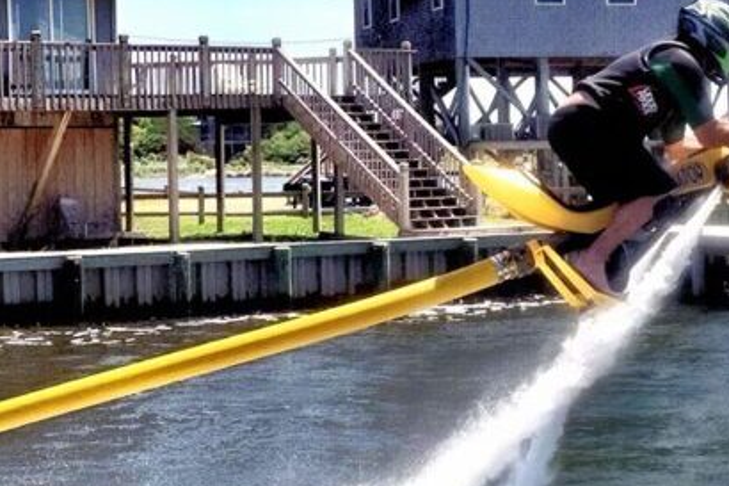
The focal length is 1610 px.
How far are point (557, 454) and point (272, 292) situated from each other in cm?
1198

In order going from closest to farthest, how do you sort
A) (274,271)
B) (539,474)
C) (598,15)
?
(539,474)
(274,271)
(598,15)

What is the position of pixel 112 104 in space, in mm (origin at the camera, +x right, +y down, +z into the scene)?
(-4676, -2586, 30254)

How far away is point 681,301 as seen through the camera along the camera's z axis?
31522mm

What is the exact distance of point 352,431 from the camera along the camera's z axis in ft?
60.6

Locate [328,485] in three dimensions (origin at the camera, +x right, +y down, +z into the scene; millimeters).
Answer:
(-346, 2323, 15652)

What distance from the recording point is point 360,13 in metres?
50.7

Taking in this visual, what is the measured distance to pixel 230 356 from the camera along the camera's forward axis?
6.88 meters

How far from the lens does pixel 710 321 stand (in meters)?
28.6

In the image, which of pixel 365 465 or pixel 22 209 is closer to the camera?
pixel 365 465

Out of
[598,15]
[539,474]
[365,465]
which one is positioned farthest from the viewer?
[598,15]

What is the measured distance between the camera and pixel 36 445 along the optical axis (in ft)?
57.5

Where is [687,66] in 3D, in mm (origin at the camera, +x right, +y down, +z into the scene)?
(1418, -773, 7012)

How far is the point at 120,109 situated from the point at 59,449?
45.5ft

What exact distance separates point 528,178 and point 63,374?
51.8 ft

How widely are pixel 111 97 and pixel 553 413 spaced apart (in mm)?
22489

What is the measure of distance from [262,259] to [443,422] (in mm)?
10026

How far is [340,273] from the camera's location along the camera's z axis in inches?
1135

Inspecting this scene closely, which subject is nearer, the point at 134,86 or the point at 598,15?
the point at 134,86

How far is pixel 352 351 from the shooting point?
983 inches

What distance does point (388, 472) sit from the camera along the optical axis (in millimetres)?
16292

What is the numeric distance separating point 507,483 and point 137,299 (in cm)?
1527
